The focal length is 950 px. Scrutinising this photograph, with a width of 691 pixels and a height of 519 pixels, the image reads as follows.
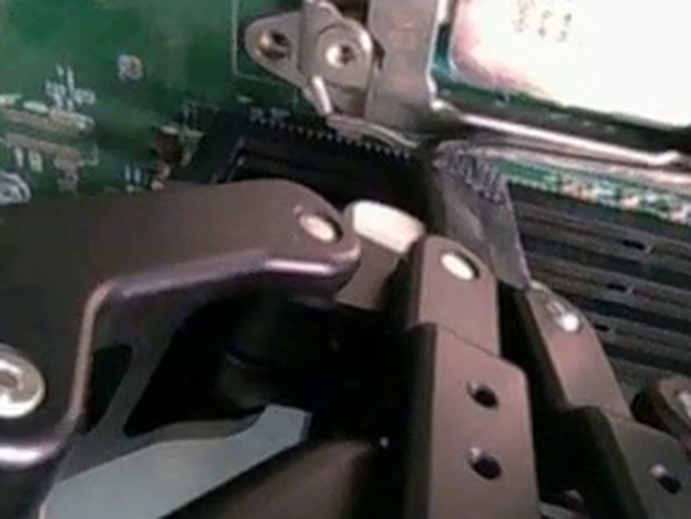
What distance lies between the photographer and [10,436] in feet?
0.229

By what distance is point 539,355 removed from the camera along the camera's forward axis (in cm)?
11.6

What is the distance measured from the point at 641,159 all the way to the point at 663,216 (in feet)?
0.059

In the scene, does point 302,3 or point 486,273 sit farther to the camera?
point 302,3

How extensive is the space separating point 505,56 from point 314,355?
2.06 inches

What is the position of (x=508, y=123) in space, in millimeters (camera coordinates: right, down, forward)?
(25, -21, 143)

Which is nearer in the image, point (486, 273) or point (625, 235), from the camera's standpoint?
point (486, 273)

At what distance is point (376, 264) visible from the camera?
0.120 metres

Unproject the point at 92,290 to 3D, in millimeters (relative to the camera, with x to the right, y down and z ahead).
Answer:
(-23, 3, 87)

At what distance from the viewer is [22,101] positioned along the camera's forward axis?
0.573ft

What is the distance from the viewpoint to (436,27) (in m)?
0.136

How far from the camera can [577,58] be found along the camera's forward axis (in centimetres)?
13.1

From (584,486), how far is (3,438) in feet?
0.193

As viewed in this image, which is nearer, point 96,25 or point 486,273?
point 486,273

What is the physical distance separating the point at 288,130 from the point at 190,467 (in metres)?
0.061

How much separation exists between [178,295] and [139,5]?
75 mm

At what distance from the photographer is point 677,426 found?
0.114 metres

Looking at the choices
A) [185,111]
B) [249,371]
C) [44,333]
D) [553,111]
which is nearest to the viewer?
[44,333]

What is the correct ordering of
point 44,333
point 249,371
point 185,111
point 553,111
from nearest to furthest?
point 44,333
point 249,371
point 553,111
point 185,111

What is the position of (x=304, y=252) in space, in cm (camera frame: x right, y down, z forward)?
(-0.5, -0.1, 10.8)

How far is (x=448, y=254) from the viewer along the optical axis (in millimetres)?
121

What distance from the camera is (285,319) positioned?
0.111 meters

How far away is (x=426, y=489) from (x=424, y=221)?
0.064 metres
